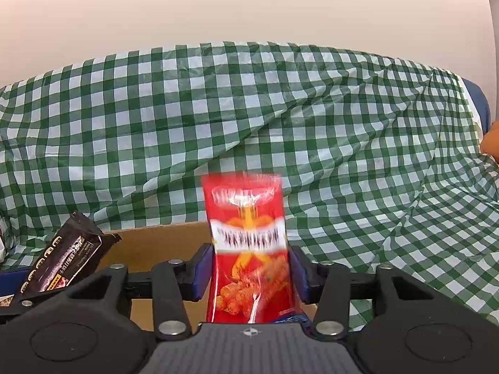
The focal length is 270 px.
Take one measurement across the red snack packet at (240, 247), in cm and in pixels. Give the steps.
Physical size ≈ 3.8 cm
Edge pixels: (214, 249), (286, 246)
Apparent size = sqrt((286 - 214)^2 + (249 - 246)^2) = 72 px
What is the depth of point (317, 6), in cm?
71.9
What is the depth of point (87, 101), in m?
0.521
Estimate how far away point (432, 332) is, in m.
0.046
